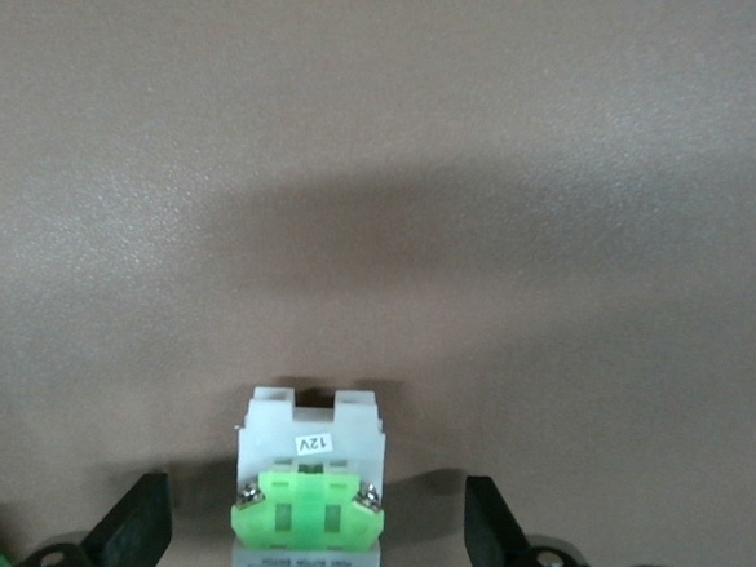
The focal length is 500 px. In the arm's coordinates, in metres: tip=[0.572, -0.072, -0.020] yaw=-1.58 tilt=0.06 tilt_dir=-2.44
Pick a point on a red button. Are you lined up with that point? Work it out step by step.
Red button: at (310, 522)
Where the gripper would land: (317, 504)
Error right in the picture ~ 0.000 m
Error up in the picture ~ 0.016 m (as if seen from straight overhead; perspective puts the point's pixel below the landing spot)
Picture right, in the arm's axes = (cos(yaw), sin(yaw)) = (cos(-1.58), sin(-1.58)) = (-0.009, -1.000)
Picture up, in the arm's axes = (-sin(yaw), cos(yaw)) = (1.000, -0.009)
Move = error right * picture right + error up * picture up = 0.000 * (-0.009, -1.000) + 0.016 * (1.000, -0.009) = (0.016, 0.000) m
Goal = tip + move = (0.572, -0.072) + (0.016, 0.000) = (0.588, -0.072) m
Length of the move = sqrt(0.016**2 + 0.000**2) = 0.016 m
Lined up (within 0.02 m)? 0.016 < 0.02, so yes
